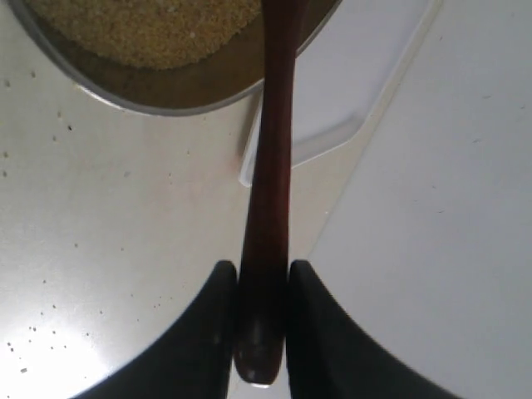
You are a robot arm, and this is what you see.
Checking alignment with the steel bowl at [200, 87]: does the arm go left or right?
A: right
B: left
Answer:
B
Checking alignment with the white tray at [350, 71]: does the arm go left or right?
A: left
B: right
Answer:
B
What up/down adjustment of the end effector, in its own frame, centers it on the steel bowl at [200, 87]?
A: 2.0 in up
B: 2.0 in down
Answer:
A
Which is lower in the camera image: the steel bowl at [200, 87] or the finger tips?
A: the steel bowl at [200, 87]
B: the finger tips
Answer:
B
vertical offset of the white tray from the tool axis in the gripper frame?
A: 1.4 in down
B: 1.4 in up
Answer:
B
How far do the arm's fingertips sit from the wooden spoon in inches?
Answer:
0.7 in.
